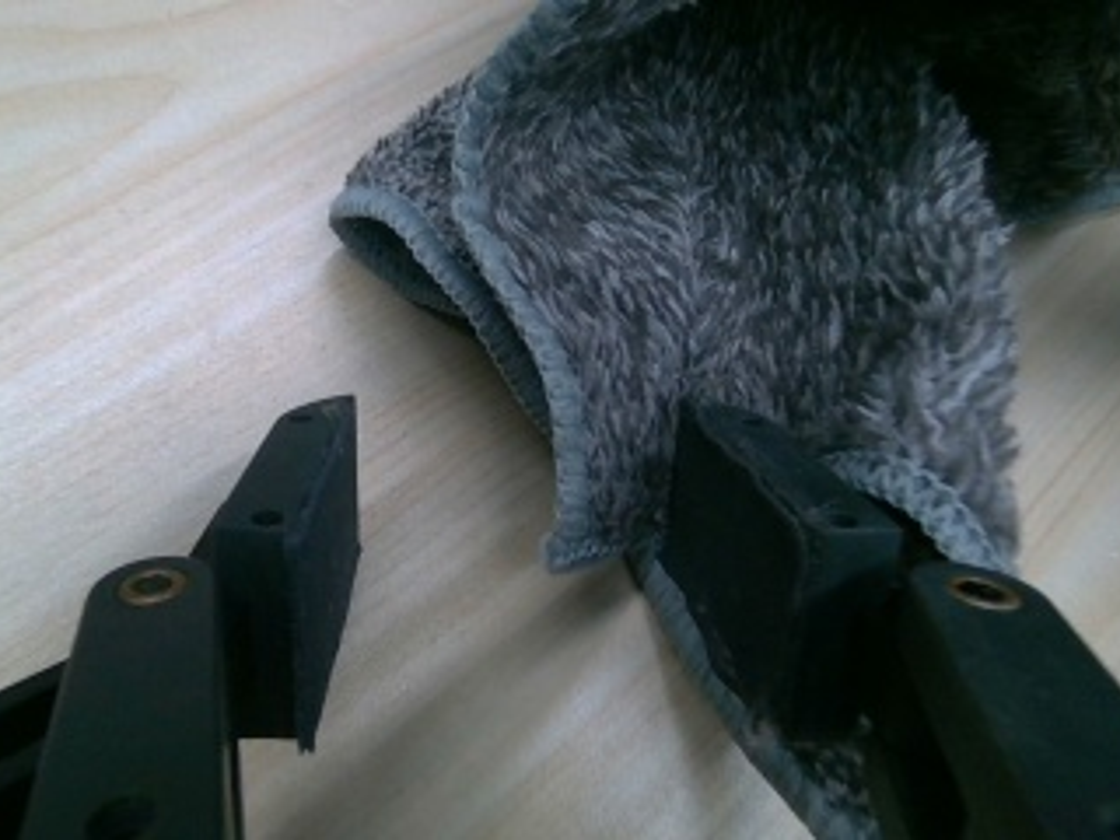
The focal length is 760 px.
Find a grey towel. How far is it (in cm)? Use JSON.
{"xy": [701, 201], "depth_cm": 11.4}
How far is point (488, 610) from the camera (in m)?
0.115
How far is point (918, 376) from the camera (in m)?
0.098
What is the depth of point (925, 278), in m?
0.104
